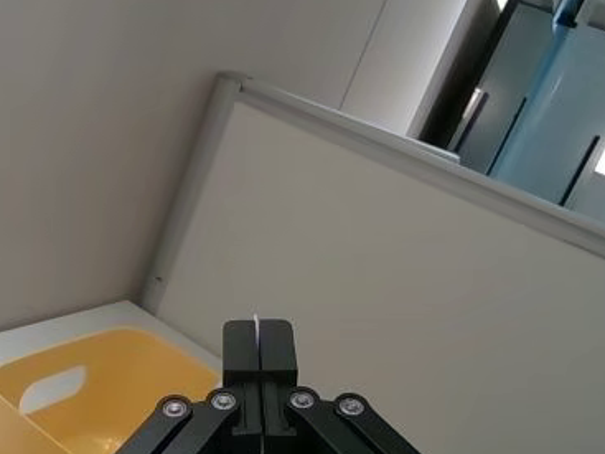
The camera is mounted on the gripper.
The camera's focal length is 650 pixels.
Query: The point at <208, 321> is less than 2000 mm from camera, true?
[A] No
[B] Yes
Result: B
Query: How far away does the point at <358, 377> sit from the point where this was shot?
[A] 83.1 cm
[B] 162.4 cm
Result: A
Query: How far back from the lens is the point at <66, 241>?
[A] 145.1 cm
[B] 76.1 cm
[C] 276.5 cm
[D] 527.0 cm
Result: B
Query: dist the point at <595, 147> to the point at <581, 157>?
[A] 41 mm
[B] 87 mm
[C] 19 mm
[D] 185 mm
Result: B
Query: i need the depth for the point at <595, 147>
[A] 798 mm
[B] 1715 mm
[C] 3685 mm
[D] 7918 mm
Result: C
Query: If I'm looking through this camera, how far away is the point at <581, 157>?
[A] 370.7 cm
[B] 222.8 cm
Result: A
